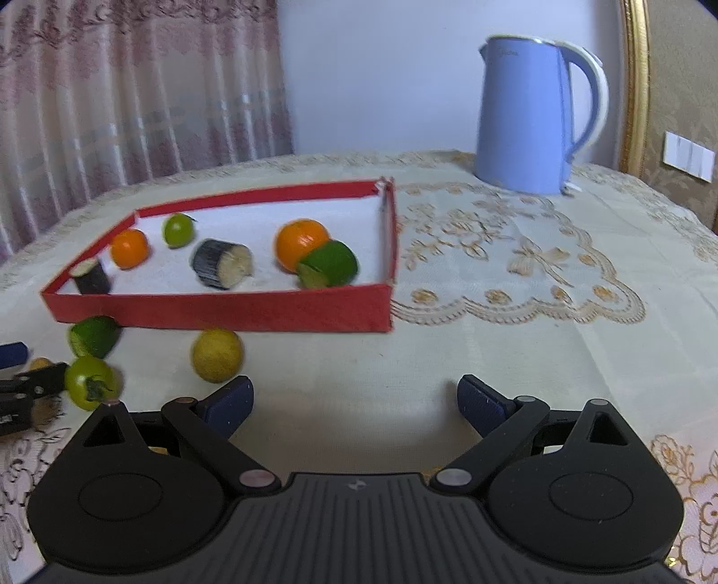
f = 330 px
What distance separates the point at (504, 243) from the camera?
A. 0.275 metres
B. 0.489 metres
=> A
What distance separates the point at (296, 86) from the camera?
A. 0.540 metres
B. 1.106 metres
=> B
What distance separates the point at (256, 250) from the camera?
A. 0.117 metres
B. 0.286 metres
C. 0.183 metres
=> B
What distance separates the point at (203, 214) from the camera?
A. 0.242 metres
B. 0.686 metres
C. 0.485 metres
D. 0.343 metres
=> D
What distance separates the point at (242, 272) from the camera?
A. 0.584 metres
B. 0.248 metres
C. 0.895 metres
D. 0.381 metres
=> B
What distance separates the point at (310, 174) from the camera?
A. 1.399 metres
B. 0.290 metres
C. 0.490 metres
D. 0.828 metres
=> C
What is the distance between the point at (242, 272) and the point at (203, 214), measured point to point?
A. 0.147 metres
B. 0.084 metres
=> A
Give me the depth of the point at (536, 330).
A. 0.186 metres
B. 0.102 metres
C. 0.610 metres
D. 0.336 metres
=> A
